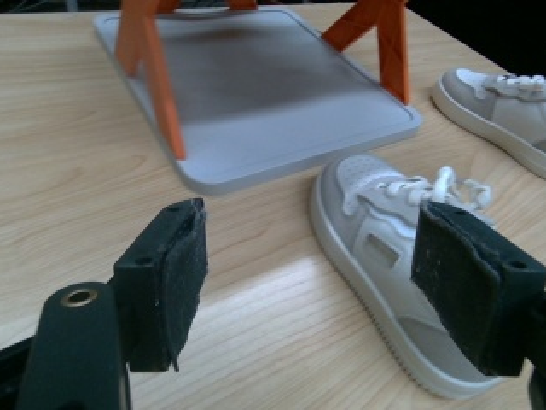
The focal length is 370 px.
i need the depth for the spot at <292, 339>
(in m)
0.199 metres
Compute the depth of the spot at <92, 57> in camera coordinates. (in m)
0.335 metres
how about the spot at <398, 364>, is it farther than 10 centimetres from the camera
yes
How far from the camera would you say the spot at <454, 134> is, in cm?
36.9 centimetres
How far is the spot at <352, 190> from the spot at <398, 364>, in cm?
10.1 centimetres
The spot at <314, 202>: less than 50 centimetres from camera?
yes
